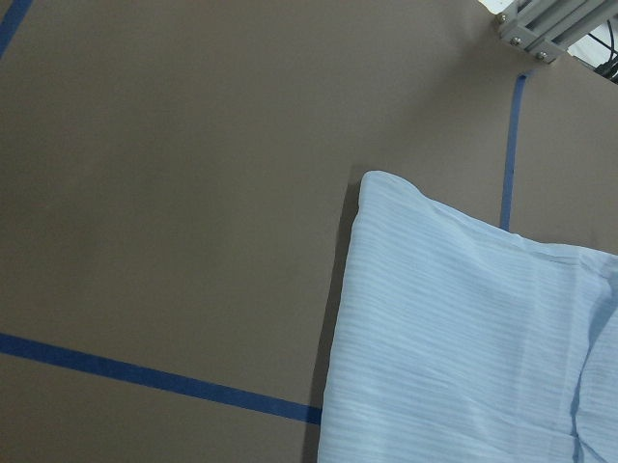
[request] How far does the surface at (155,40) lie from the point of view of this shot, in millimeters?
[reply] 318 millimeters
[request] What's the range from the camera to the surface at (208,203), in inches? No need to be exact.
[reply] 12 inches
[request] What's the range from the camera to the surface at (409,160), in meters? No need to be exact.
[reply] 0.37 meters
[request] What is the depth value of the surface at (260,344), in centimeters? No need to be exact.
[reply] 29 centimeters
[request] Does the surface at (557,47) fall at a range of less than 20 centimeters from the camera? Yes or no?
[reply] no
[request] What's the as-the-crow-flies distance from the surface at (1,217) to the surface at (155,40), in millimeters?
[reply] 157 millimeters
